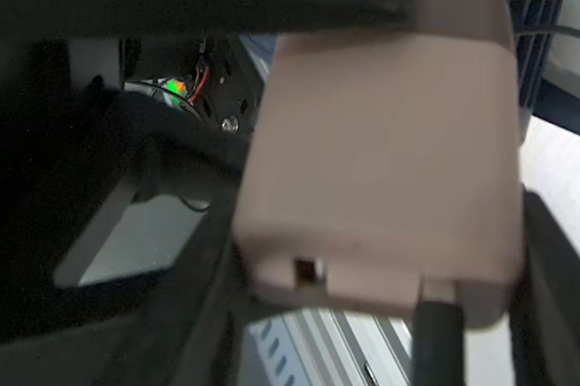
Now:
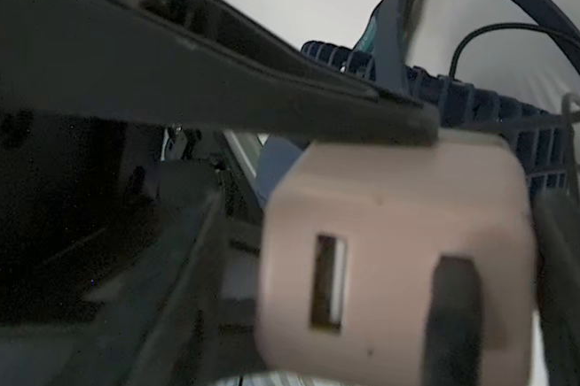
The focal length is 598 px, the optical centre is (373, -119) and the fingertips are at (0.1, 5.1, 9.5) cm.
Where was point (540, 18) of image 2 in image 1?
out of view
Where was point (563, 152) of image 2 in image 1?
[550, 18]
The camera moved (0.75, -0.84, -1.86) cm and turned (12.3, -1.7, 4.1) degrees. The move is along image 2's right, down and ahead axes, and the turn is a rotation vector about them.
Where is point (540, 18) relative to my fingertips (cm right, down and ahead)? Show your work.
Same point in image 1: out of view, so can't triangulate
Estimated depth ≈ 28.6 cm
Right of the camera ≈ 8.0 cm
Down from the camera ≈ 6.1 cm
From the fingertips = (right, down, depth) − fingertips = (8.0, 6.1, 28.6) − (0.1, 5.1, 9.5) = (7.9, 1.0, 19.1) cm
Between the fingers? no
